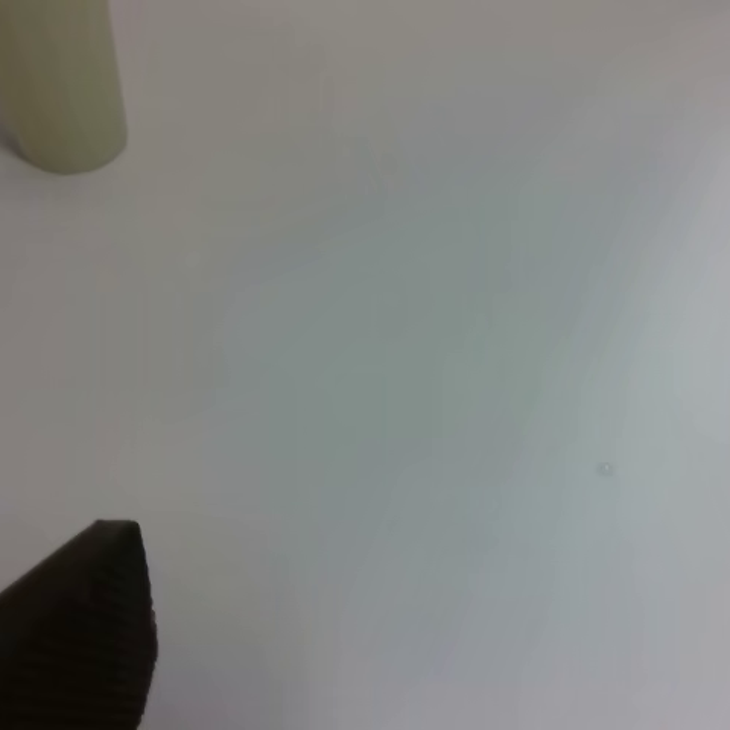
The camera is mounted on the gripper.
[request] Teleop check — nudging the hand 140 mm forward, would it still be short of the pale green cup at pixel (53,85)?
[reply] Yes
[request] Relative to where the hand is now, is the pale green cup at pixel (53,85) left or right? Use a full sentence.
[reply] For alignment with the pale green cup at pixel (53,85), the direction of travel is left.
